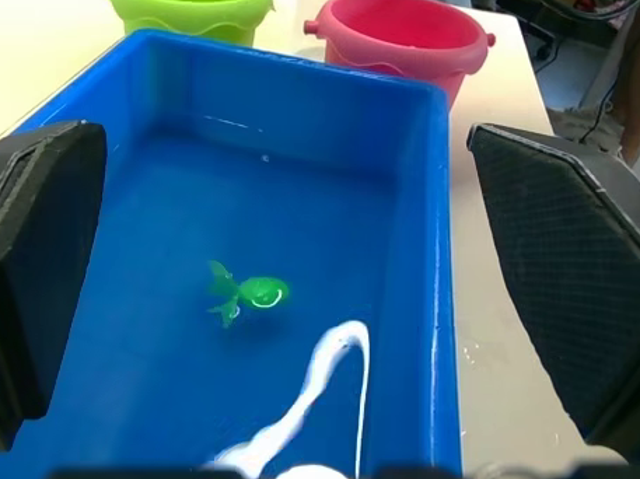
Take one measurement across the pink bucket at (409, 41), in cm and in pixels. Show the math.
Physical span ≈ 10.9 cm
Endpoints: (322, 10), (479, 67)
Span in the image = √((479 − 322)² + (67 − 10)²) = 167 px
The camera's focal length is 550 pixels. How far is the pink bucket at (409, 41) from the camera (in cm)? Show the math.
Distance = focal length × physical span / span in the image = 550 × 10.9 / 167 = 35.9 cm
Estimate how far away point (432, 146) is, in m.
0.259
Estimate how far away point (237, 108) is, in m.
0.344
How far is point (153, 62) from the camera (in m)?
0.337
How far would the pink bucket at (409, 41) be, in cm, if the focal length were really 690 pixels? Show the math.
Distance = focal length × physical span / span in the image = 690 × 10.9 / 167 = 45.0 cm
